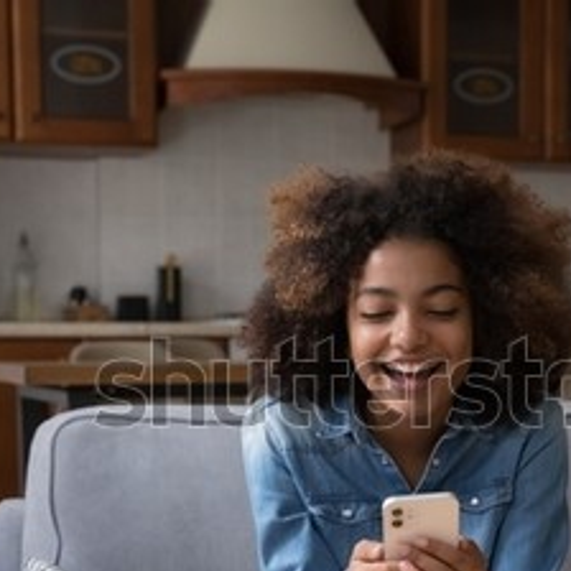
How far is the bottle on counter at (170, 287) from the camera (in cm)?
500.8
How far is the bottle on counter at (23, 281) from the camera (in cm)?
488.7
